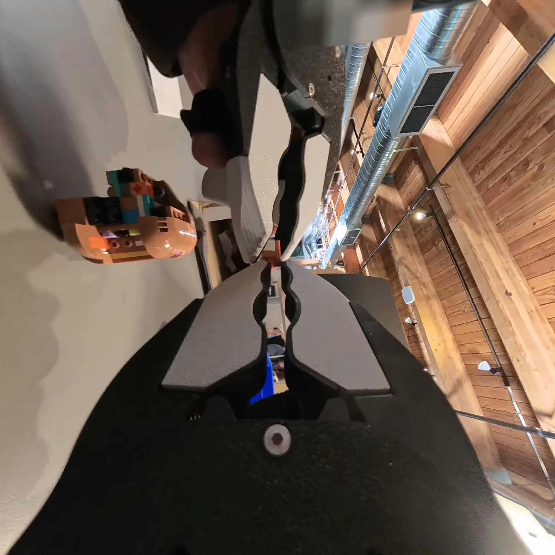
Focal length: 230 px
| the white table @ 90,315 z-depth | 0.154 m |
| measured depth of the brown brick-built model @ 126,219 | 0.141 m |
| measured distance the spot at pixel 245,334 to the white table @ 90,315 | 0.136 m |
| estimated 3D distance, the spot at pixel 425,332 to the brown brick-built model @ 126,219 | 3.960 m |
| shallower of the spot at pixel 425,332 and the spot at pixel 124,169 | the spot at pixel 124,169 |
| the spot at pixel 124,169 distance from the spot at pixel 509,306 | 3.085 m |
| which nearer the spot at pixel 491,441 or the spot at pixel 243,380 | the spot at pixel 243,380 |
